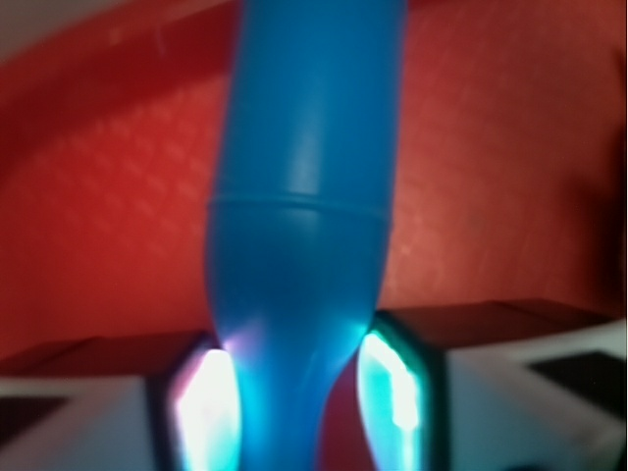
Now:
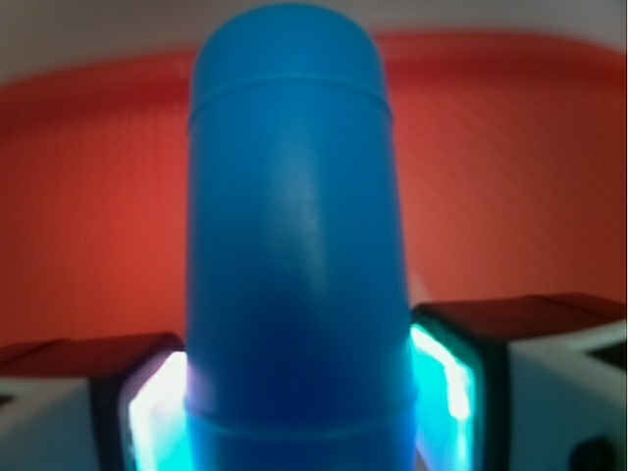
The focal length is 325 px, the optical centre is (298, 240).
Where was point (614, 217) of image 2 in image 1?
out of view
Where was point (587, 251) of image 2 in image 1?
out of view
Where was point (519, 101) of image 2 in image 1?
out of view
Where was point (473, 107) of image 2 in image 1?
out of view
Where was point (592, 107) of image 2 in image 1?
out of view
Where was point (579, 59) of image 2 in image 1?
out of view
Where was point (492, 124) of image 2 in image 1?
out of view
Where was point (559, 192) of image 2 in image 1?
out of view
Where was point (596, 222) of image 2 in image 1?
out of view
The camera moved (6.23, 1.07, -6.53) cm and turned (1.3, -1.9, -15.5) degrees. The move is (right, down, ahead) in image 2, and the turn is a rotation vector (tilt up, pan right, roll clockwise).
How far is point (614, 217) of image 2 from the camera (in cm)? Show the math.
In image 1: out of view, so can't triangulate
Depth ≈ 14.5 cm
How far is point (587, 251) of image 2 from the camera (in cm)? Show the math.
In image 1: out of view, so can't triangulate
Depth ≈ 14.3 cm
